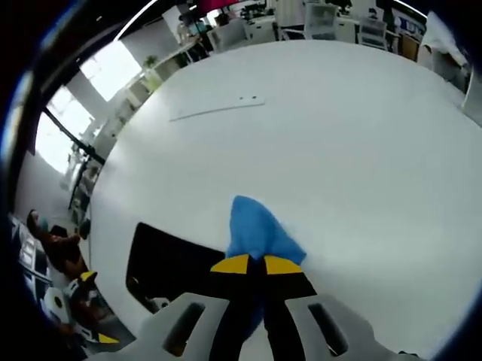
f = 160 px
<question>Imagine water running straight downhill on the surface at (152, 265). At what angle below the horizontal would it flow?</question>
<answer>1°</answer>
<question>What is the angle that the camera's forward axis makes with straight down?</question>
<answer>35°</answer>
